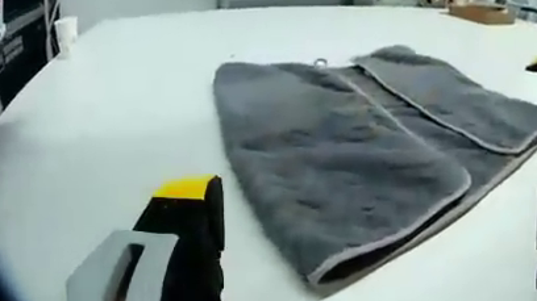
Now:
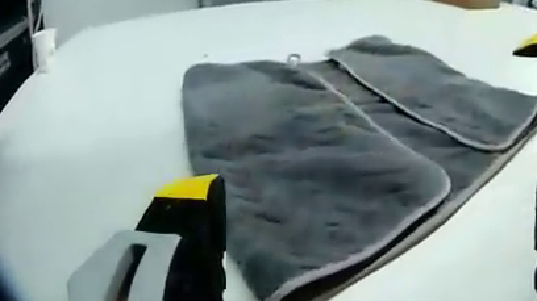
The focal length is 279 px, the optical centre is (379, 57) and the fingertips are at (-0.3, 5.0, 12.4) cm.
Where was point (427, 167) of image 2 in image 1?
[449, 164]
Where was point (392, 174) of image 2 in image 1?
[420, 168]
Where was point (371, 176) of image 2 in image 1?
[401, 170]
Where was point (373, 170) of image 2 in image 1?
[403, 164]
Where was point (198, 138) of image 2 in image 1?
[234, 131]
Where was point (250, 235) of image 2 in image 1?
[292, 219]
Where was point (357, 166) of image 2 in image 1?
[389, 160]
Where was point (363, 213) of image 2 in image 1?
[396, 200]
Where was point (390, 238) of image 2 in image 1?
[420, 222]
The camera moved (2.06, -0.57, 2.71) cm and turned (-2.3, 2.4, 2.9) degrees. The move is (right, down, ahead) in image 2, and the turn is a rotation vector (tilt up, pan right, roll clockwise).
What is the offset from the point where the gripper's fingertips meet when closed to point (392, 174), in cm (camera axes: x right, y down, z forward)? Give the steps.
Match in image 1: (420, 168)
Lens distortion: too large to triangulate
Depth ≈ 20.1 cm
Right of the camera ≈ 1.1 cm
Down from the camera ≈ 9.0 cm
From the fingertips = (right, down, depth) - fingertips = (1.1, 9.0, 20.1) - (-0.3, 5.0, 12.4) = (1.4, 4.0, 7.7) cm
If I closed now, would that point be between the fingertips? no
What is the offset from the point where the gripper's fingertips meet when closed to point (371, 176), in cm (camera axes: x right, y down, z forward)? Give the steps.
Match in image 1: (401, 170)
Lens distortion: too large to triangulate
Depth ≈ 19.8 cm
Right of the camera ≈ -0.6 cm
Down from the camera ≈ 9.1 cm
From the fingertips = (right, down, depth) - fingertips = (-0.6, 9.1, 19.8) - (-0.3, 5.0, 12.4) = (-0.3, 4.1, 7.4) cm
If I closed now, would that point be between the fingertips? no
